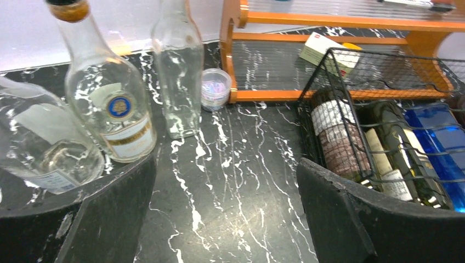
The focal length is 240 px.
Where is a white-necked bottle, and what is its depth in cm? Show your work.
Pixel: (50, 154)
Endpoints: (25, 179), (61, 101)
Apparent size = √((61 − 25)² + (179 − 101)²) = 86 px
Physical size ≈ 9.4 cm
Distance = focal length × physical size ÷ apparent size = 240 × 9.4 ÷ 86 = 26.2 cm
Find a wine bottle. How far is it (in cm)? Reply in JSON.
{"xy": [440, 133], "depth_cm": 40.1}
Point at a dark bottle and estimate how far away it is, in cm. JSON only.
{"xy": [347, 164], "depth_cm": 33.9}
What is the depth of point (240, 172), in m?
0.391
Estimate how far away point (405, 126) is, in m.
0.386
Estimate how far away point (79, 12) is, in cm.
18.8
